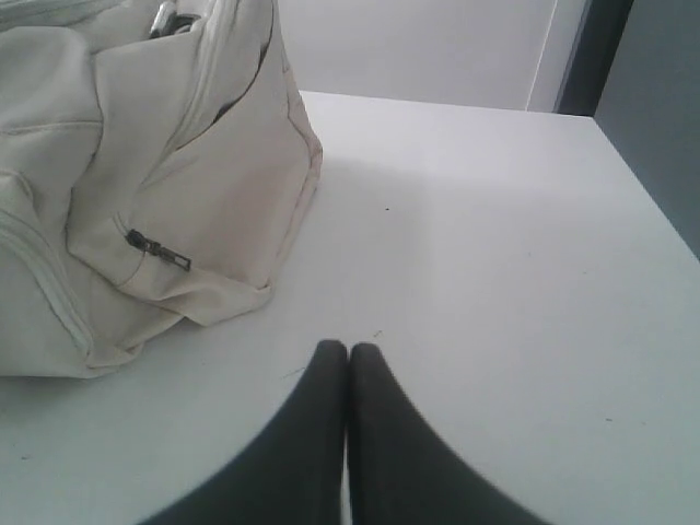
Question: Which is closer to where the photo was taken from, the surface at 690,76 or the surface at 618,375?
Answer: the surface at 618,375

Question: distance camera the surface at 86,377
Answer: 29.3 centimetres

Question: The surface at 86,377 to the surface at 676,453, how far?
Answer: 32.1 centimetres

